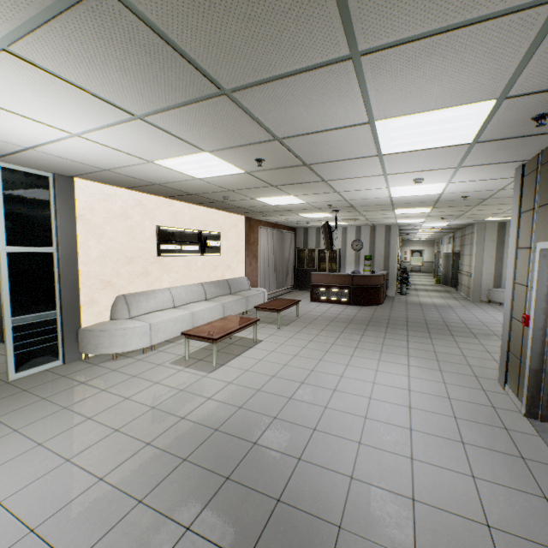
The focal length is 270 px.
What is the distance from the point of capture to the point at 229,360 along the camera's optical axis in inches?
200

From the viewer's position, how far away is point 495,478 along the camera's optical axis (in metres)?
2.49

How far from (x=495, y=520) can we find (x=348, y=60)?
11.5ft

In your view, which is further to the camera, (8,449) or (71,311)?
(71,311)

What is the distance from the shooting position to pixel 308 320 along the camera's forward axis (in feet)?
26.6

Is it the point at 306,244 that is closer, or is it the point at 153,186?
the point at 153,186

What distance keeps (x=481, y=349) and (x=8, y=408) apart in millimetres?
8119

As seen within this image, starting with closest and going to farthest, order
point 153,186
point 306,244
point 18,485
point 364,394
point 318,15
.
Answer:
1. point 318,15
2. point 18,485
3. point 364,394
4. point 153,186
5. point 306,244

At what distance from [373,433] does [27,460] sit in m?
3.52

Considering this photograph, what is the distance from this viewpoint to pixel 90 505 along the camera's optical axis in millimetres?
2180

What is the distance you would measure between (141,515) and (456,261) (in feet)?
60.2

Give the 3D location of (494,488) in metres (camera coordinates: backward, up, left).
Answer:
(-2.38, -1.86, -1.91)

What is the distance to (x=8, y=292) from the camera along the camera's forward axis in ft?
13.6

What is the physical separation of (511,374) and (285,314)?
5.78 metres

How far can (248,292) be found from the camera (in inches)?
363

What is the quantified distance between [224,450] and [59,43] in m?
3.50

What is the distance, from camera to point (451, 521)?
208cm

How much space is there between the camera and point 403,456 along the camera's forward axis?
2.74 metres

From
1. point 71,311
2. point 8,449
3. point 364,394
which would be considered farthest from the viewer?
point 71,311

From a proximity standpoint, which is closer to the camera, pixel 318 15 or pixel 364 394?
pixel 318 15

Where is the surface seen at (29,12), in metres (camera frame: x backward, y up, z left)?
(-1.46, 1.40, 1.31)

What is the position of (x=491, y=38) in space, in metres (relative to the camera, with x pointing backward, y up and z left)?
(-1.61, 1.38, -1.28)

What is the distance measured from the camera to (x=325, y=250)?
8852mm
